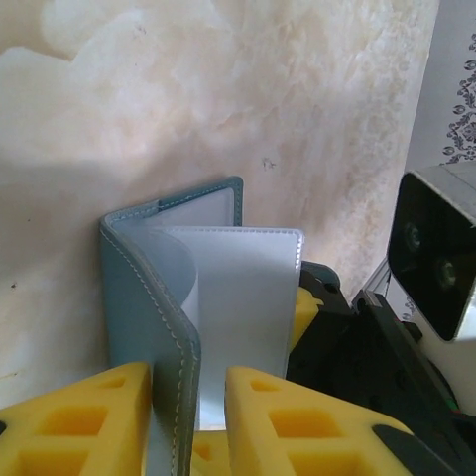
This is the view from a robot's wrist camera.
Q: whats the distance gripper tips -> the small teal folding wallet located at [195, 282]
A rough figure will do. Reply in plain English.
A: Straight-line range from the fingertips to the small teal folding wallet located at [195, 282]: 4cm.
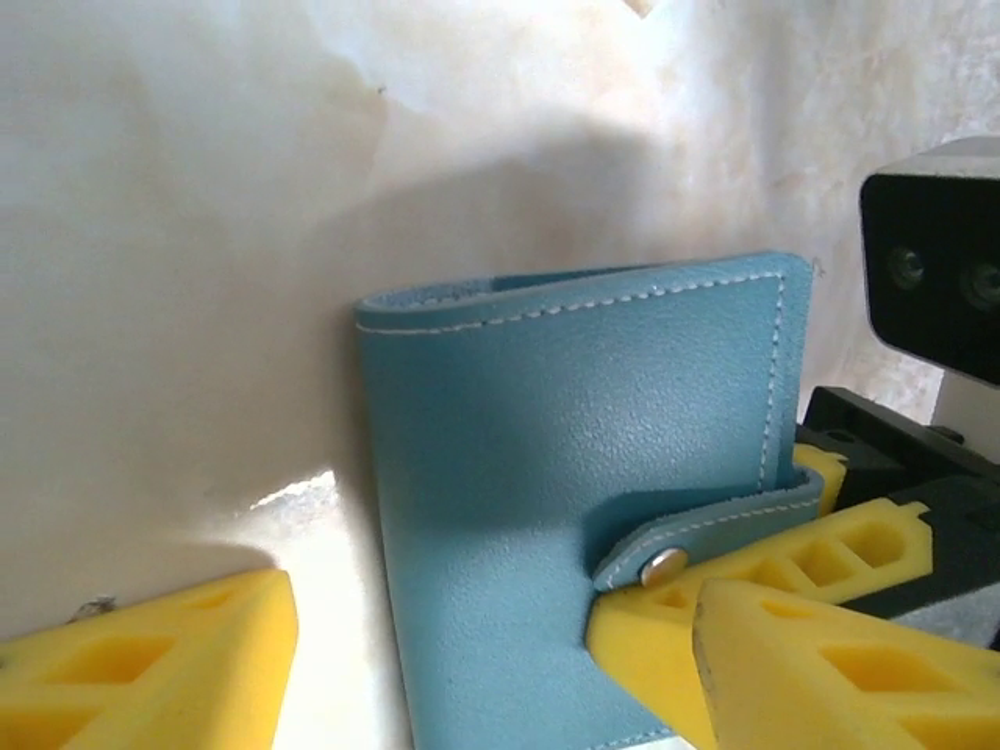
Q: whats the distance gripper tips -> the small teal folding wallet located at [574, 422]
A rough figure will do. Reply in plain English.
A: Straight-line range from the fingertips to the small teal folding wallet located at [574, 422]: 3cm.
